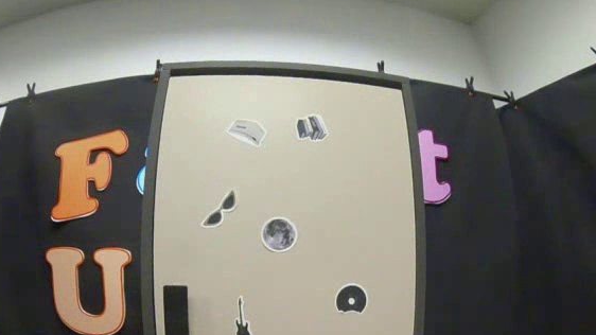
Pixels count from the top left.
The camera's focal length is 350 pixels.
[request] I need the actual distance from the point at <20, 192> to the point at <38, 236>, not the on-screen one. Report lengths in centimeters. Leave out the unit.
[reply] 20.8
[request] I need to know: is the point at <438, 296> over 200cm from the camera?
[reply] No.
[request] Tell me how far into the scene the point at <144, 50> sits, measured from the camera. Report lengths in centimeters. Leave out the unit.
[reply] 128.0
